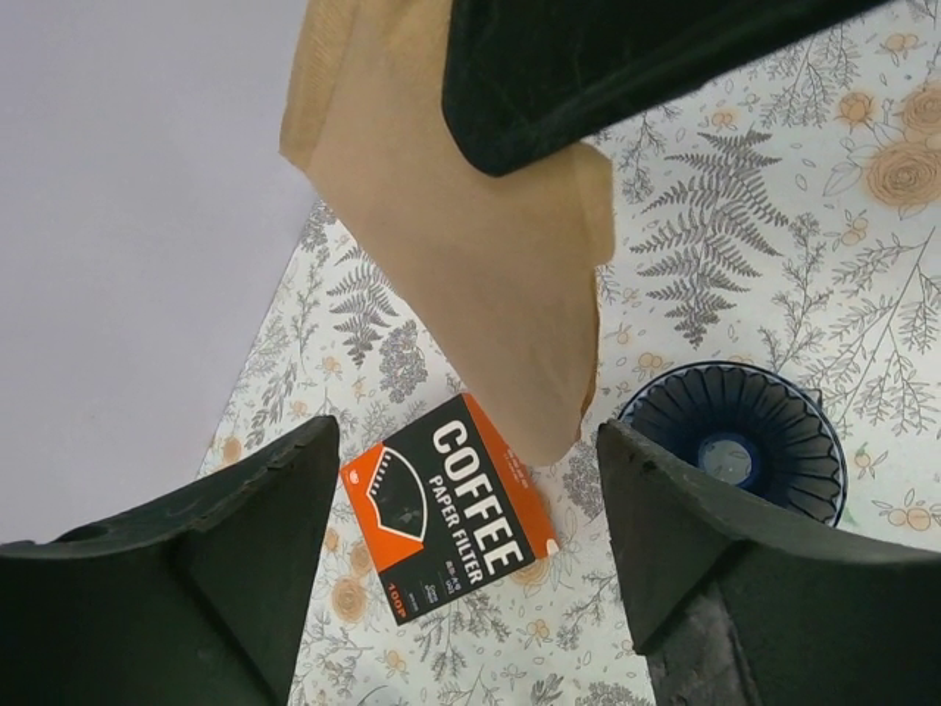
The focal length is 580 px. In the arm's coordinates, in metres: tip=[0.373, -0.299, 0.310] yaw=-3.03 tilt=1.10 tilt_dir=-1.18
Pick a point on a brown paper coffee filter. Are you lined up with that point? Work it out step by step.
Brown paper coffee filter: at (491, 258)
Where the gripper would land, going straight down: (664, 448)
Gap right in the picture ≈ 0.029 m, after correcting for the viewing angle (in raw pixels, the point is left of the landing spot)
Gap up in the picture ≈ 0.028 m
Picture right, in the arm's axes = (cos(yaw), sin(yaw)) = (cos(-3.03), sin(-3.03)) = (-0.994, -0.111)
Picture up, in the arm's axes = (-sin(yaw), cos(yaw)) = (0.111, -0.994)
Move = gap right × picture right + gap up × picture up = 0.029 × (-0.994, -0.111) + 0.028 × (0.111, -0.994) = (-0.026, -0.031) m
Target = tip + move = (0.373, -0.299) + (-0.026, -0.031) = (0.347, -0.330) m
Length of the move = √((-0.026)² + (-0.031)²) = 0.040 m
Lined up (within 0.02 m)? 0.040 ≥ 0.02, so no
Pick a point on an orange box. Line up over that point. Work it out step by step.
Orange box: at (452, 518)
Where the gripper would land, going straight down: (664, 448)
Gap right in the picture ≈ -0.139 m
Gap up in the picture ≈ -0.052 m
Picture right, in the arm's axes = (cos(yaw), sin(yaw)) = (cos(-3.03), sin(-3.03)) = (-0.994, -0.111)
Picture up, in the arm's axes = (-sin(yaw), cos(yaw)) = (0.111, -0.994)
Move = gap right × picture right + gap up × picture up = -0.139 × (-0.994, -0.111) + (-0.052) × (0.111, -0.994) = (0.132, 0.067) m
Target = tip + move = (0.373, -0.299) + (0.132, 0.067) = (0.505, -0.232) m
Length of the move = √(0.132² + 0.067²) = 0.148 m
Already lined up (within 0.02 m)? 0.148 ≥ 0.02, so no
